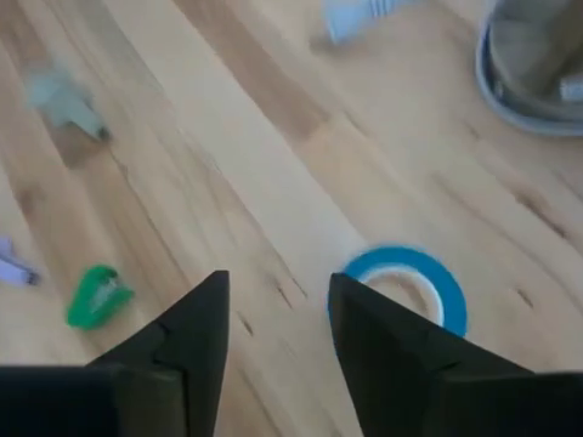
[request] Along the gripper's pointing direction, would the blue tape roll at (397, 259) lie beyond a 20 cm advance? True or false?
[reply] false
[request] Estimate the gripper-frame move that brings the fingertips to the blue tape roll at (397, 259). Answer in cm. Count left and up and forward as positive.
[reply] (-6.5, -3.1, 8.1)
